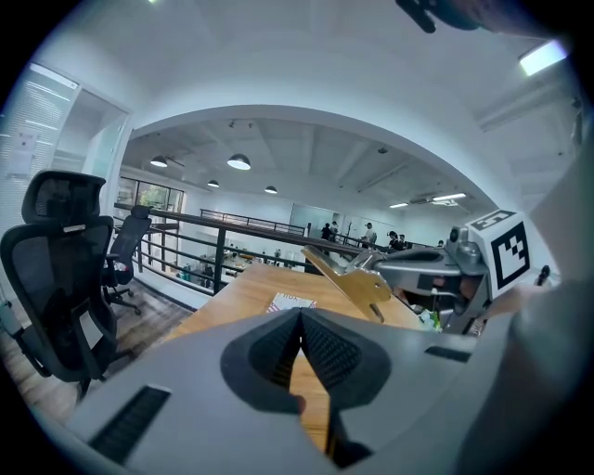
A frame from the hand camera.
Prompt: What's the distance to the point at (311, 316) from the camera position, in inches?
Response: 3.7 in

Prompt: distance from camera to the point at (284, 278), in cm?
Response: 79.0 cm

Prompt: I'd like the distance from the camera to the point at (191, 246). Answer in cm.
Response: 557.3 cm

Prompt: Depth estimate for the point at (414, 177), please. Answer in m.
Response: 3.491 m

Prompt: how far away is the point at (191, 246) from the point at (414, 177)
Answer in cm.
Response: 914.3 cm

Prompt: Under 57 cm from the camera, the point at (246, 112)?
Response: no

